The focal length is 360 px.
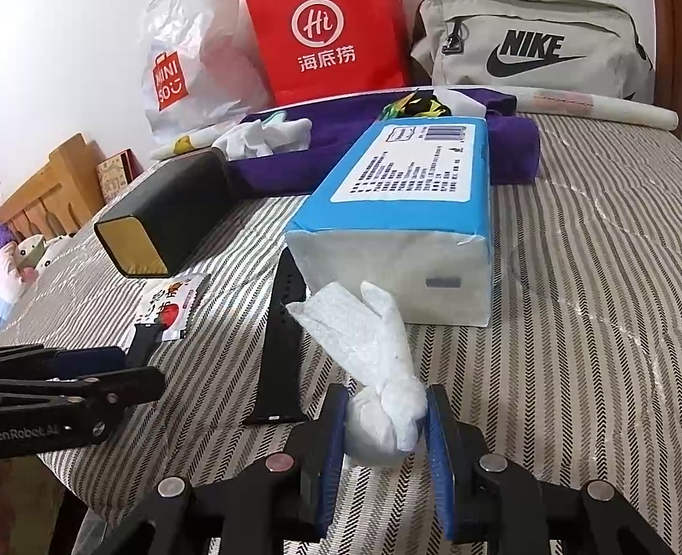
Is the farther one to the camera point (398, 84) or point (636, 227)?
point (398, 84)

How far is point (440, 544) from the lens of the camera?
0.097 meters

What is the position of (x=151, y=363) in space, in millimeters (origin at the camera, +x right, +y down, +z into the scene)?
(-124, 52, 204)

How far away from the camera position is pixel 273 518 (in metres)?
0.058

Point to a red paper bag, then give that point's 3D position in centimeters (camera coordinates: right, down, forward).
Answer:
[327,36], at (-3.4, -37.8, 47.3)

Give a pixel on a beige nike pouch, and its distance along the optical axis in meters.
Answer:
(530, 42), 0.361 meters

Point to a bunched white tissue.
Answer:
(379,374)

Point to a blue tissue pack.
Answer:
(408, 199)

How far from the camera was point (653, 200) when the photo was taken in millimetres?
210

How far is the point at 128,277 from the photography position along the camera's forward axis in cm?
29.9

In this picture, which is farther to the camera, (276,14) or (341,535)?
(276,14)

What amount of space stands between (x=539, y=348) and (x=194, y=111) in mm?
631

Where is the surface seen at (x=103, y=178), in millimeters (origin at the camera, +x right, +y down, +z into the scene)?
(-732, -308, 891)

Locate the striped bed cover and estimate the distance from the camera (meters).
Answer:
[611,316], 0.146 meters

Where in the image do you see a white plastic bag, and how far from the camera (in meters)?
(193, 54), 0.481 meters

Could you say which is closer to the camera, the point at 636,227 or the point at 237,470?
the point at 237,470

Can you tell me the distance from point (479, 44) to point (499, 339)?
44.3 cm

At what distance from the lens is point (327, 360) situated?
174 mm

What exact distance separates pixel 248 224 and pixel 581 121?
427 mm

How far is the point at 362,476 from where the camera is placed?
0.125 m

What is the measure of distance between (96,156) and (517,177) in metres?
1.150

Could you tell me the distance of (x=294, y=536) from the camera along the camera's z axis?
0.061 meters

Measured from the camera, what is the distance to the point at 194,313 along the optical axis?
230mm
